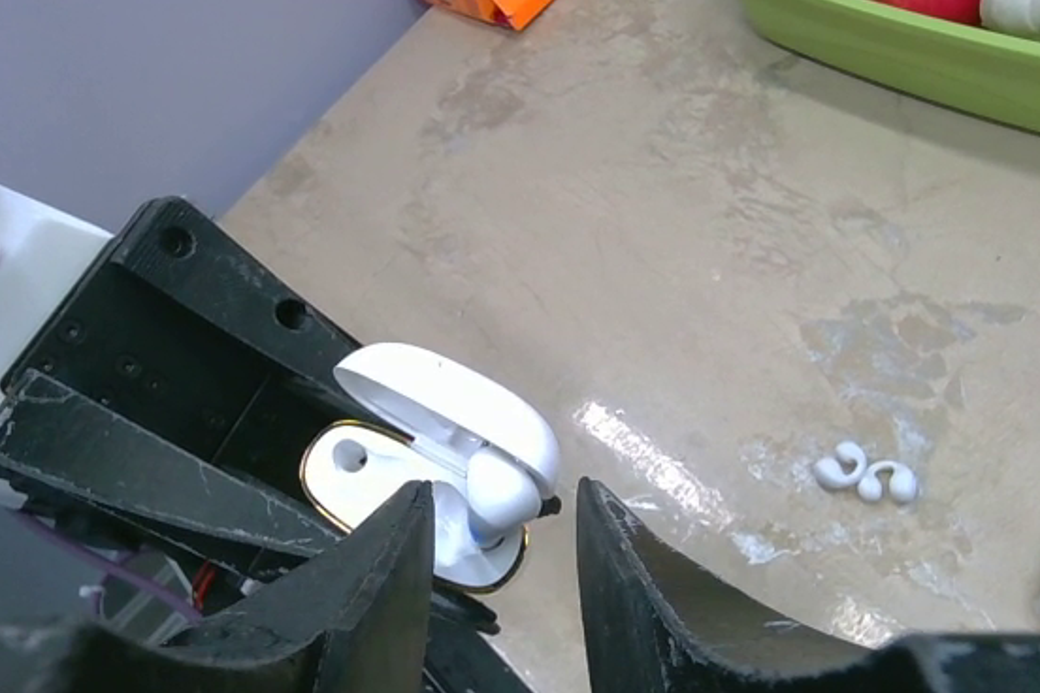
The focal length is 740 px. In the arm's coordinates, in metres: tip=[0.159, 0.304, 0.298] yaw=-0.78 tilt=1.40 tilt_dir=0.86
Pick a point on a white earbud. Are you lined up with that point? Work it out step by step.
White earbud: at (503, 498)
Spot straight below the gripper: (501, 495)
Error right in the picture ≈ 0.001 m
Error up in the picture ≈ -0.001 m
Picture right, in the arm's axes = (cos(yaw), sin(yaw)) = (cos(-0.78), sin(-0.78)) = (0.711, -0.703)
Picture up, in the arm's axes = (-sin(yaw), cos(yaw)) = (0.703, 0.711)
Move = error right * picture right + error up * picture up = 0.001 * (0.711, -0.703) + (-0.001) * (0.703, 0.711) = (0.000, -0.001) m
Target = tip + move = (0.159, 0.304) + (0.000, -0.001) = (0.159, 0.303) m
Distance to move = sqrt(0.000^2 + (-0.001)^2) = 0.001 m
Lined up (within 0.02 m)? 0.001 < 0.02, so yes
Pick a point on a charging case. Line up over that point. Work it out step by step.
Charging case: at (445, 413)
Spot straight below the gripper: (501, 495)
Error right in the picture ≈ -0.006 m
Error up in the picture ≈ 0.013 m
Picture right, in the arm's axes = (cos(yaw), sin(yaw)) = (cos(-0.78), sin(-0.78)) = (0.711, -0.703)
Picture up, in the arm's axes = (-sin(yaw), cos(yaw)) = (0.703, 0.711)
Move = error right * picture right + error up * picture up = -0.006 * (0.711, -0.703) + 0.013 * (0.703, 0.711) = (0.005, 0.013) m
Target = tip + move = (0.159, 0.304) + (0.005, 0.013) = (0.164, 0.317) m
Distance to move = sqrt(0.005^2 + 0.013^2) = 0.014 m
Already lined up (within 0.02 m)? 0.014 < 0.02, so yes
